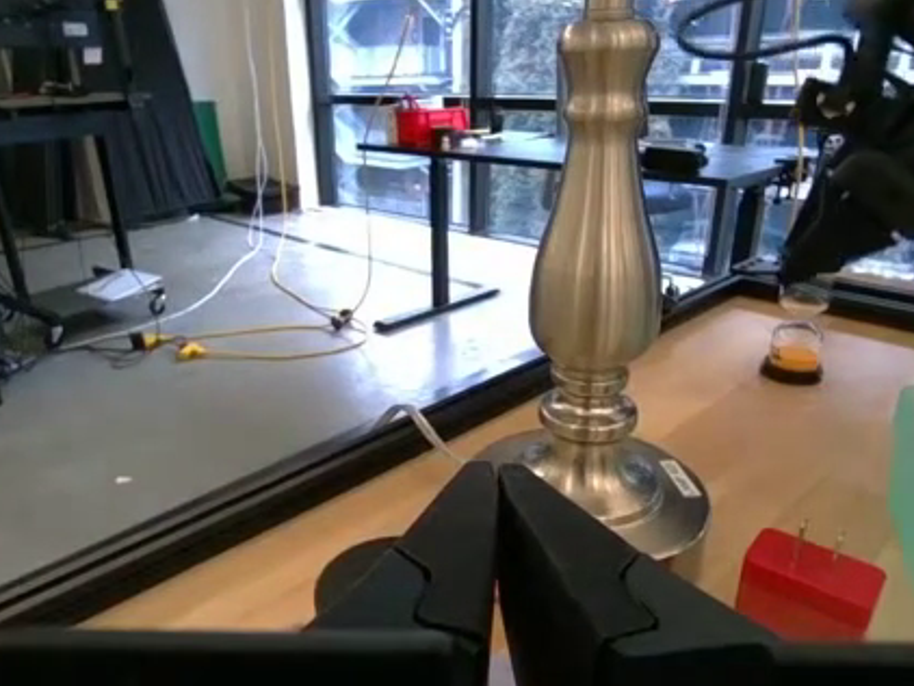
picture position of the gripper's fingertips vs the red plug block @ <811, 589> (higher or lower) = Higher.
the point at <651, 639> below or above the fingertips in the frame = Below.
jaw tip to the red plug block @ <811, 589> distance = 21 centimeters.
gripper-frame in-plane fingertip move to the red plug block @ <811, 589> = Right: 14 centimeters, down: 11 centimeters.
